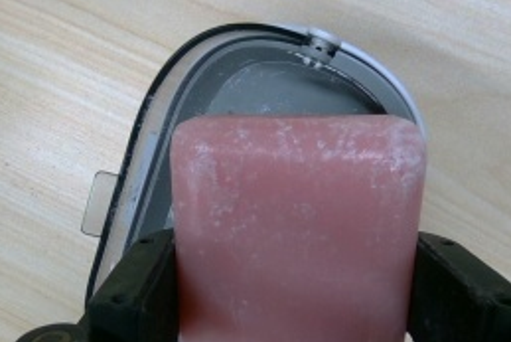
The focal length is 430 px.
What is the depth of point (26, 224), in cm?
20.4
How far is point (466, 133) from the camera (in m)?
0.162
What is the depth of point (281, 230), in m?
0.080
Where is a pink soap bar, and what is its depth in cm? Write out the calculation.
Pixel: (298, 186)
Endpoints: (178, 279), (410, 276)
Span in the image = √((410 - 178)² + (279 - 276)²) = 232 px
Real span ≈ 4.6 cm
Distance from the camera = focal length × real span / span in the image = 430 × 4.6 / 232 = 8.5 cm
